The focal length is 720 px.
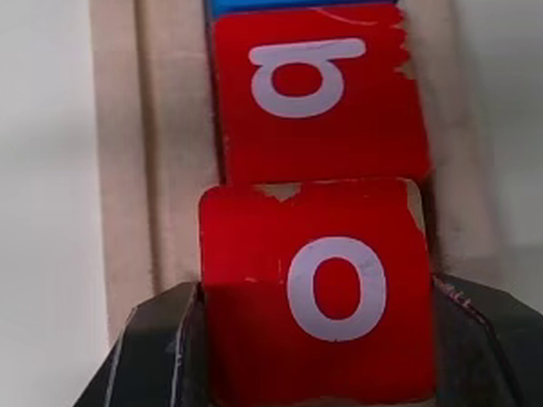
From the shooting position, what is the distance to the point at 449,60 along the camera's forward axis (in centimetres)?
12.1

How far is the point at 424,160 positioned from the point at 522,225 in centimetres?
2.3

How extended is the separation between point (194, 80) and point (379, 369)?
0.054 meters

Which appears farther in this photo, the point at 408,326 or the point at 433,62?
the point at 433,62

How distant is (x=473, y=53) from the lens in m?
0.127

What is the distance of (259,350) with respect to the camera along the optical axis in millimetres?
90

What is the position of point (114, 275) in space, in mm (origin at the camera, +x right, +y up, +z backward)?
(-24, -11, -107)

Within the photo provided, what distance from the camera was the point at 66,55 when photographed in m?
0.121

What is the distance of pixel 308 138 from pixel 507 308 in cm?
3.9

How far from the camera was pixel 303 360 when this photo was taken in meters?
0.090

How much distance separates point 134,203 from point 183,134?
13mm

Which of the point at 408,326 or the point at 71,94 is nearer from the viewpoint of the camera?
the point at 408,326

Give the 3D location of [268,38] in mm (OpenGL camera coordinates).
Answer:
(-1, 25, -112)

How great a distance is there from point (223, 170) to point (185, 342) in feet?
0.128

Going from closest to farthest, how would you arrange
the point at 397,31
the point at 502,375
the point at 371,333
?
the point at 502,375
the point at 371,333
the point at 397,31

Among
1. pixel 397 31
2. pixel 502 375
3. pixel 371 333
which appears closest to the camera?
pixel 502 375

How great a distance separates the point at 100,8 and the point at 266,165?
0.041 metres

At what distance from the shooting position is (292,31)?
11.2 centimetres

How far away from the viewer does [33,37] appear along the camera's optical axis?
122 mm

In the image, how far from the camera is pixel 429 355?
92 millimetres

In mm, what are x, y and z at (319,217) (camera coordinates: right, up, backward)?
(6, -2, -94)

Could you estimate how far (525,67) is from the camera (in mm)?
127

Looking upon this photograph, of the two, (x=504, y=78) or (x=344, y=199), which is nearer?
(x=344, y=199)
